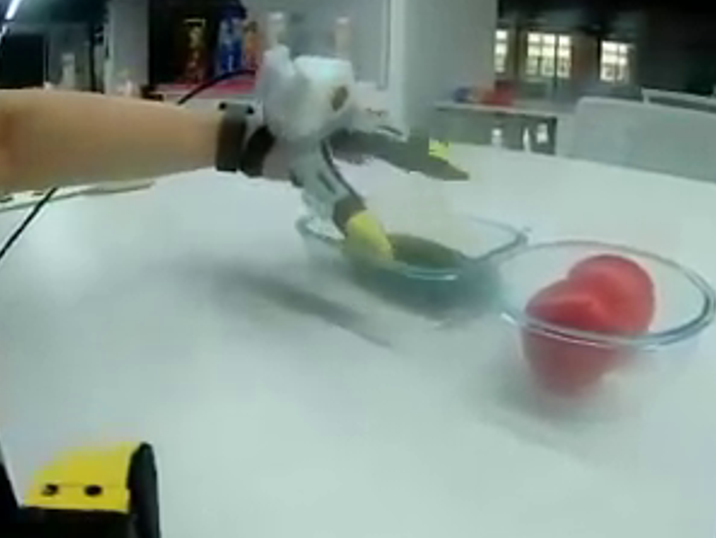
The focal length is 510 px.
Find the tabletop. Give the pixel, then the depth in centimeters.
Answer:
(435, 452), 27.3 centimeters

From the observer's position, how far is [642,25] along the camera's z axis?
309.4cm

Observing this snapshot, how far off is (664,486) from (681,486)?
0.034ft

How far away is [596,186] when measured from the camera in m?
0.85

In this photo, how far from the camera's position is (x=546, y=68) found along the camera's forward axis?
369.9cm

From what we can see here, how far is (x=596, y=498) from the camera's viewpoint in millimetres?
223

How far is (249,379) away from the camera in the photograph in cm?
34.5

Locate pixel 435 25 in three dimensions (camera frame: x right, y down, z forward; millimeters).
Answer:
(486, -1629, 3093)

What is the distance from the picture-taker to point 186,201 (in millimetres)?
812

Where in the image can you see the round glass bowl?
(611, 307)

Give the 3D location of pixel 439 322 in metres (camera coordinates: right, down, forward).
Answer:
(0.067, 0.044, 0.416)

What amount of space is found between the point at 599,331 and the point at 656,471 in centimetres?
9.3

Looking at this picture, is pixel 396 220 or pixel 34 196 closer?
pixel 396 220

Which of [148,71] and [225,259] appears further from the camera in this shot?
[148,71]

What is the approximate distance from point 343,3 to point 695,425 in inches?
54.71

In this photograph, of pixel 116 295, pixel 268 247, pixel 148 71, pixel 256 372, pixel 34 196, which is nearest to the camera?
pixel 256 372

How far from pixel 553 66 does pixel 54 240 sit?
3964mm

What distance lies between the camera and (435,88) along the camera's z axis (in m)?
3.24

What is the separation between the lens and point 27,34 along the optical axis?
503.8cm

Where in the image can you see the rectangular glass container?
(411,247)
